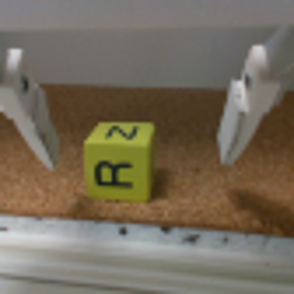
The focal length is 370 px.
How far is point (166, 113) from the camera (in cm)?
36.6
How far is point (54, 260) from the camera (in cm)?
17.6
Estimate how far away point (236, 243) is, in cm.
18.1
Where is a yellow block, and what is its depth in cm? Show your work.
Location: (117, 162)
Edge pixels: (85, 162), (148, 162)
Size in pixels = 148 − 85 = 63 px
Actual size ≈ 3.4 cm
Distance from the camera = focal length × actual size / size in pixels = 370 × 3.4 / 63 = 20.0 cm
